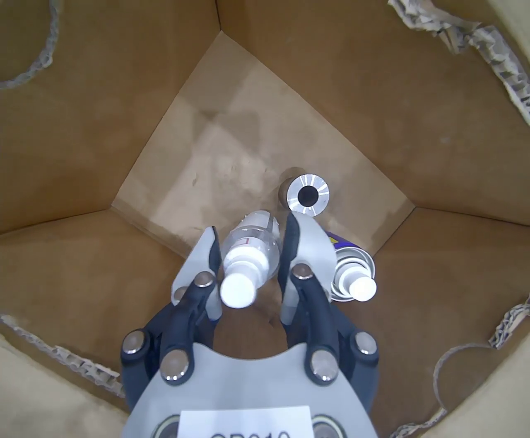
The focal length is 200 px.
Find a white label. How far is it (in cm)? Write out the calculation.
Position in the image: (246, 421)
Edges: (179, 421), (311, 421)
Apparent size = 311 - 179 = 132 px
True size ≈ 3.2 cm
Distance = focal length · true size / apparent size = 200 · 3.2 / 132 = 4.8 cm
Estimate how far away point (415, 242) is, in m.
0.209
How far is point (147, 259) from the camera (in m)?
0.195
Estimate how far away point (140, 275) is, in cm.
17.3
